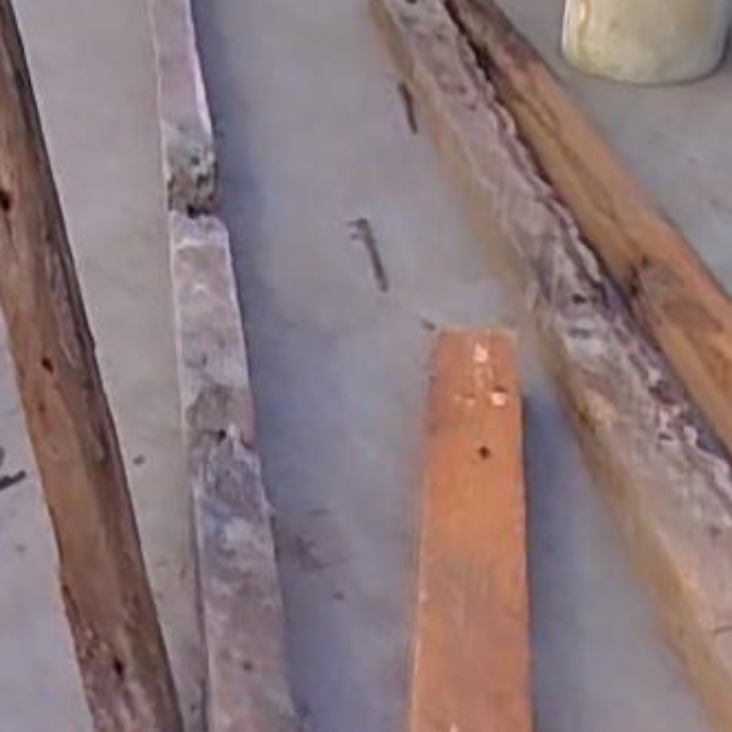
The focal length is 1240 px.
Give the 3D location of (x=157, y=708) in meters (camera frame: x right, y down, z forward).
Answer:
(-0.101, 0.165, 0.583)

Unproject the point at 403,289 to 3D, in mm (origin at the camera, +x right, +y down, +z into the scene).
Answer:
(30, -62, 1023)

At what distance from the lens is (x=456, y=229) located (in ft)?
3.460

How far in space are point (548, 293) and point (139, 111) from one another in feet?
1.639

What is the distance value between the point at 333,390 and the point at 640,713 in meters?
0.338

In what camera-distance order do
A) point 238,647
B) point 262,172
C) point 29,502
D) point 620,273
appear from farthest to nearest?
point 262,172, point 620,273, point 29,502, point 238,647

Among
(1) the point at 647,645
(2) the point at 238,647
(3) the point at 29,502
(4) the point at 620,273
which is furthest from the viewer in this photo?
(4) the point at 620,273

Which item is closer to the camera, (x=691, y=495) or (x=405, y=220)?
(x=691, y=495)

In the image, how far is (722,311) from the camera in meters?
0.887

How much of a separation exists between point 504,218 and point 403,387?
0.207 m

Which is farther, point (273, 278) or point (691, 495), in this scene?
point (273, 278)

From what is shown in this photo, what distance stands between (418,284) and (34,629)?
17.68 inches

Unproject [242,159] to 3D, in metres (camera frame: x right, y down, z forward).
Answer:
(-0.125, -0.209, 1.275)

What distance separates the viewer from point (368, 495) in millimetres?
781

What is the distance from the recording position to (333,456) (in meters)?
0.819

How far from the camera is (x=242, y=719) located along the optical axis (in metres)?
0.568

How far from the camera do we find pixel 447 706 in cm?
58.5

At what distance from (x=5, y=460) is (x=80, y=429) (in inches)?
9.12

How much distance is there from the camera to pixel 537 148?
119.5 cm

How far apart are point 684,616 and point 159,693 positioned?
0.936ft

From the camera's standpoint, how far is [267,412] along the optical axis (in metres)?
0.859

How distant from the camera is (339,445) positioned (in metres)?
0.831
